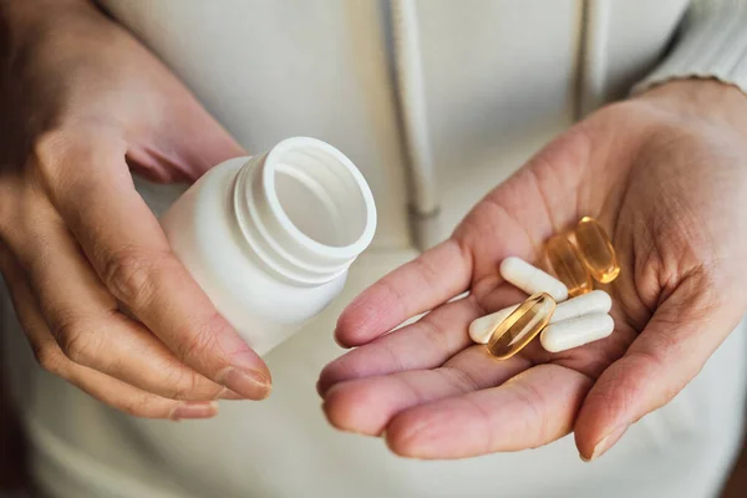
The real-world length of the yellow gel capsule at 522,326 comes to approximately two centimetres.
The object referred to as the white capsule at 577,331 is roughly two centimetres long.
From the image, the width of the white plastic bottle at 273,234 is estimated at five centimetres.
